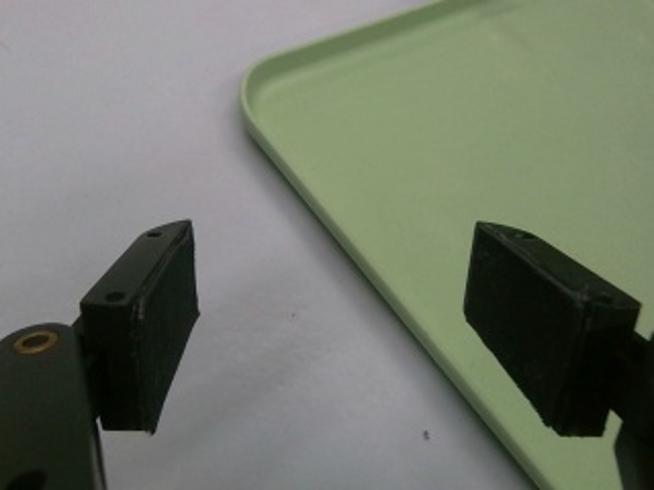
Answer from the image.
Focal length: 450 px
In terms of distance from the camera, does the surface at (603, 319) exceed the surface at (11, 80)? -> No
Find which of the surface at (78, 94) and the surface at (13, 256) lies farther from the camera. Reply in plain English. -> Farther: the surface at (78, 94)
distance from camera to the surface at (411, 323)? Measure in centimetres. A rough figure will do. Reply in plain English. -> Roughly 17 centimeters.
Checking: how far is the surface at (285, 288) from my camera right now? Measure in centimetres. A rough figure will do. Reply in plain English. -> Somewhere near 17 centimeters.
